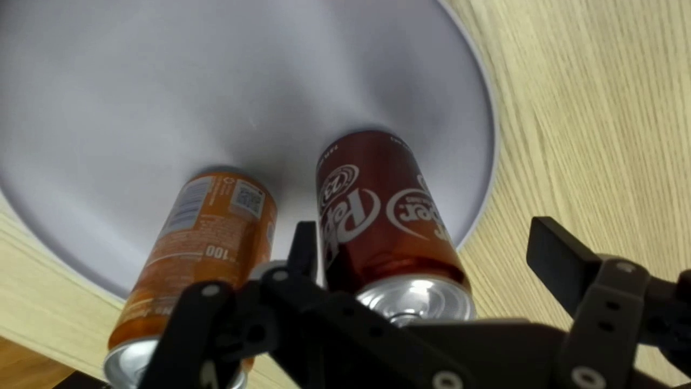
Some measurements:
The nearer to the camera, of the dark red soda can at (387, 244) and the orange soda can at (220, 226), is the dark red soda can.
